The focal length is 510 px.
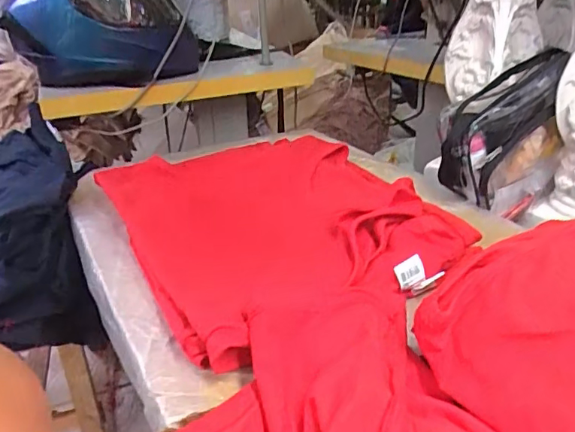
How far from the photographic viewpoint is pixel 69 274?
74.0 centimetres

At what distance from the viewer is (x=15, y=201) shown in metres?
0.785

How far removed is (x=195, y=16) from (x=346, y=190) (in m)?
0.727

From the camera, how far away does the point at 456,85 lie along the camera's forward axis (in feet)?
2.551

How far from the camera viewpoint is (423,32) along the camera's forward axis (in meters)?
1.395

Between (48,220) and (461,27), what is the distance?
66.4 centimetres

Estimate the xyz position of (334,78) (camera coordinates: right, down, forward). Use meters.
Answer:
(0.141, -0.407, 1.522)

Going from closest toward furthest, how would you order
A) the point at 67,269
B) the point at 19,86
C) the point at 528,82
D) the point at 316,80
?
the point at 528,82
the point at 67,269
the point at 19,86
the point at 316,80

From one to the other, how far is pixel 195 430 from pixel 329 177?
18.80 inches

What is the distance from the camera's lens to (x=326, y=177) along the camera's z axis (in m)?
0.777

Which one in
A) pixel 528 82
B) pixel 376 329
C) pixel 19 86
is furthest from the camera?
pixel 19 86

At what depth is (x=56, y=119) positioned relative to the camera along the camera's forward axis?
0.941 m

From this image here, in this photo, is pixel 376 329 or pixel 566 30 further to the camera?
pixel 566 30

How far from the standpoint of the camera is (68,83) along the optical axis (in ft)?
3.212

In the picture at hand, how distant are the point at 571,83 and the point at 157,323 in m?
0.570

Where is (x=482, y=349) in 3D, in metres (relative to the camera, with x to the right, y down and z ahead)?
(0.148, 0.101, 0.383)

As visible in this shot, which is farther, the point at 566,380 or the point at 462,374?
the point at 462,374

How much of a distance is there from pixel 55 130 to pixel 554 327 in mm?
874

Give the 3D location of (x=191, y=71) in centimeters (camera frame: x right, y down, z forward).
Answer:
(-18.7, -28.2, 101.0)

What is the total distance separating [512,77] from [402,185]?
0.239 metres

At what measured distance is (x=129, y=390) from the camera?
1.316 m

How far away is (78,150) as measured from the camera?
1364 millimetres

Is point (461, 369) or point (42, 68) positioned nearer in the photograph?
point (461, 369)
